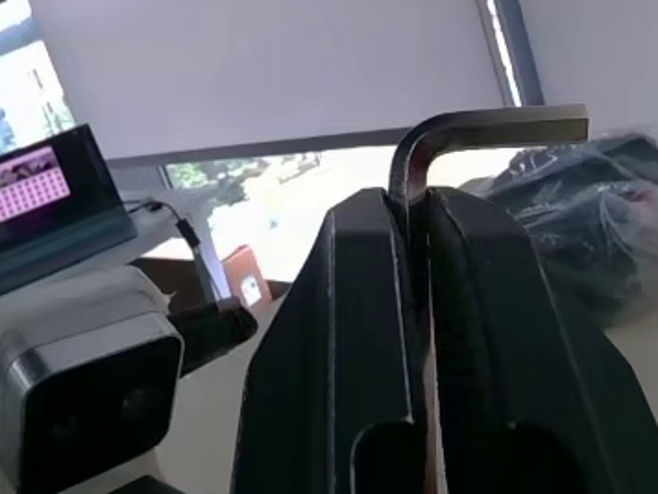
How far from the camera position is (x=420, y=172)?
9.9 cm

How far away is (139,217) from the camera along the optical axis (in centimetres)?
124.5

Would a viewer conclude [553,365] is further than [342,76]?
No

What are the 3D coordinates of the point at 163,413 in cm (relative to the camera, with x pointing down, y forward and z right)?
(4.2, 19.0, -4.2)

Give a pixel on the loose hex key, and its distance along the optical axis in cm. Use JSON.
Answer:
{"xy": [483, 124], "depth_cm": 10.6}

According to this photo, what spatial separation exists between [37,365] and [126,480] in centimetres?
5.5

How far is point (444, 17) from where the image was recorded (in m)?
0.92

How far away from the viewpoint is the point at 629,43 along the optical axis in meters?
0.81

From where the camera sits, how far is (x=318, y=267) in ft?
0.26

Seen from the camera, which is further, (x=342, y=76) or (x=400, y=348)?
(x=342, y=76)

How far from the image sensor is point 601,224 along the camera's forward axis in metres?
0.53

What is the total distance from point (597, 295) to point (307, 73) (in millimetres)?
683

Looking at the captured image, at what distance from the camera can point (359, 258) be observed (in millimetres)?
77

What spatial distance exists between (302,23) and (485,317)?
3.403ft

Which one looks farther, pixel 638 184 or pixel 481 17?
pixel 481 17

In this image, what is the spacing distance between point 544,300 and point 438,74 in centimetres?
93.4

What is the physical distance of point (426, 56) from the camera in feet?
3.16

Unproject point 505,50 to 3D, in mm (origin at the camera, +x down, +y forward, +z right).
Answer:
(-248, 913, 224)
